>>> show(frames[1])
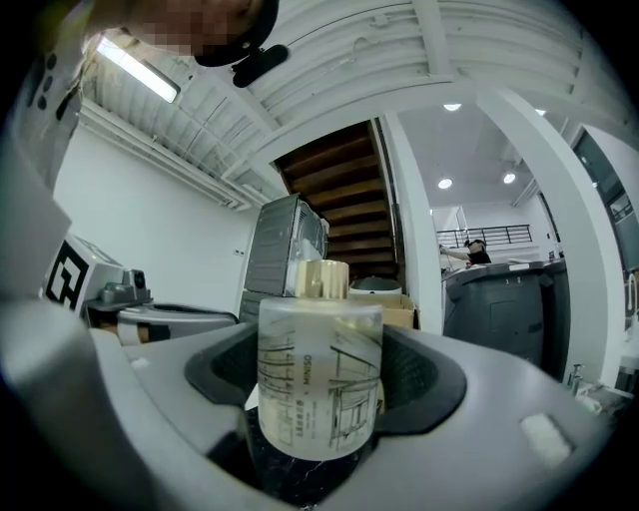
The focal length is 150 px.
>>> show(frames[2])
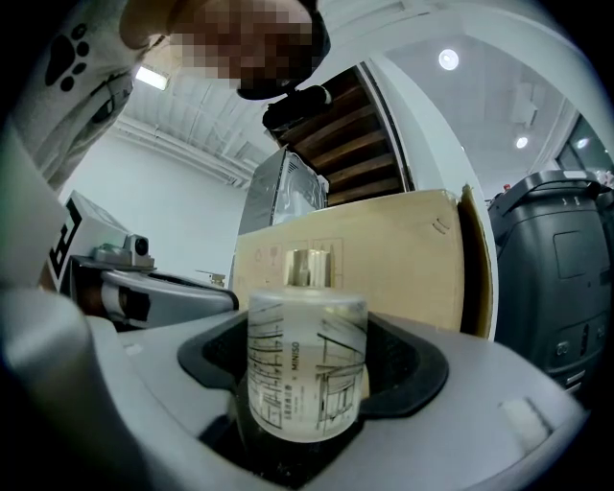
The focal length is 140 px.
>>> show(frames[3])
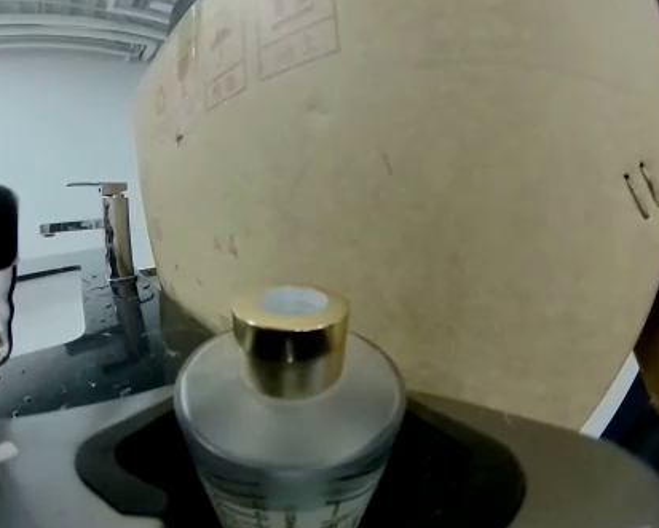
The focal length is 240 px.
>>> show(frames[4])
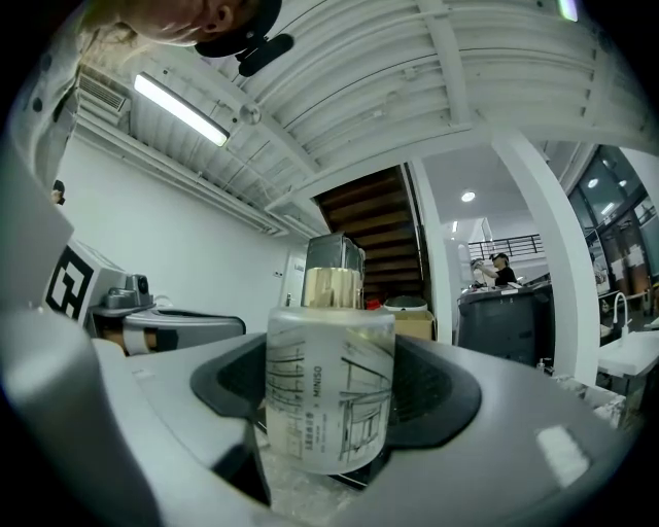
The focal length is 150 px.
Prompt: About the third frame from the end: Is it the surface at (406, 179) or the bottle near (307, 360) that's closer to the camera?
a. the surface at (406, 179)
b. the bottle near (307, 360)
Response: b

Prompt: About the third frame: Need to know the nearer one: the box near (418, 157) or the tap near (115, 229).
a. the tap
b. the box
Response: b

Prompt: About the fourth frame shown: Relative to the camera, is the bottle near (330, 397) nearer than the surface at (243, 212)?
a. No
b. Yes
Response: b

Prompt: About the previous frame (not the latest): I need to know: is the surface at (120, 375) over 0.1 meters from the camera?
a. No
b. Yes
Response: b

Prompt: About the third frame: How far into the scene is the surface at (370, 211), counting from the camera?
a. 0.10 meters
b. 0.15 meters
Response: a

